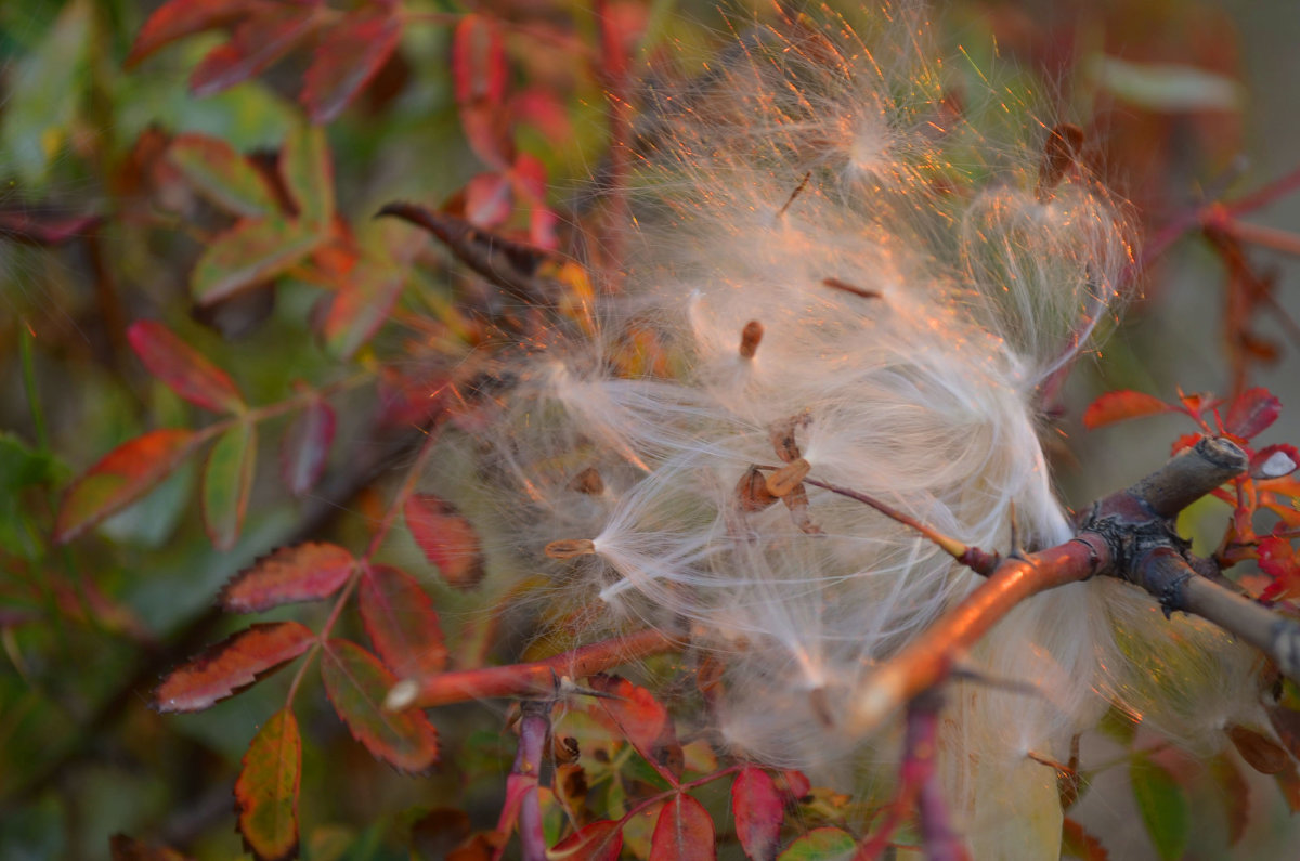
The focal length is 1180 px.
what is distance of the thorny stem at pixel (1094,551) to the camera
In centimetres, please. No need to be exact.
11 cm.
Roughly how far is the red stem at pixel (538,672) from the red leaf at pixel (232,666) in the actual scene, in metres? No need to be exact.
0.04 m.
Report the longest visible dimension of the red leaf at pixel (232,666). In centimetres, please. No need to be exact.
2 cm.
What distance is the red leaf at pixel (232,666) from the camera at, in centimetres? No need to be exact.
12 cm.
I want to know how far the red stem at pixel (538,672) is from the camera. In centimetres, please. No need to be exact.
11 cm.
